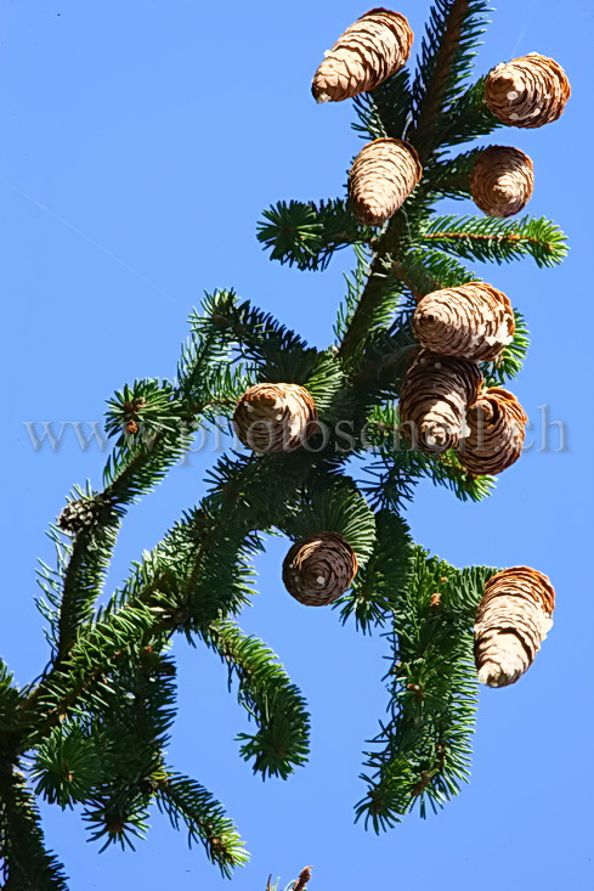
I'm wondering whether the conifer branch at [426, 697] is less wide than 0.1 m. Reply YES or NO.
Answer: YES
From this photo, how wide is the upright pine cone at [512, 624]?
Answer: 0.041 m
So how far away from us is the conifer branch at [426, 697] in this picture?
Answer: 0.953 m
